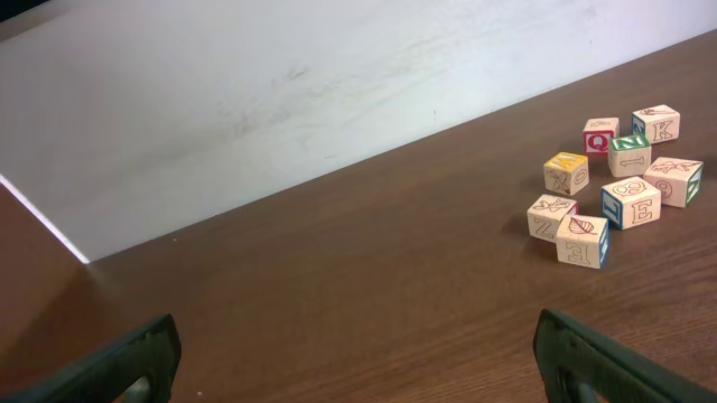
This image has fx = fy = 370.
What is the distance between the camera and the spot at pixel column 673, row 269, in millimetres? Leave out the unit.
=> 262
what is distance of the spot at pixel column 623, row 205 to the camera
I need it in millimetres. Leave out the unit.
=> 297
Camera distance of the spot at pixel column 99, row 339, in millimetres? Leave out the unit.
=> 458
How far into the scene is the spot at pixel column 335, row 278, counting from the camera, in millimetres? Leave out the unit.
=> 394
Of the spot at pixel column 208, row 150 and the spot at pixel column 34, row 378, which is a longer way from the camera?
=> spot at pixel column 208, row 150
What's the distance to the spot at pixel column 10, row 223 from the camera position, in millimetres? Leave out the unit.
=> 606
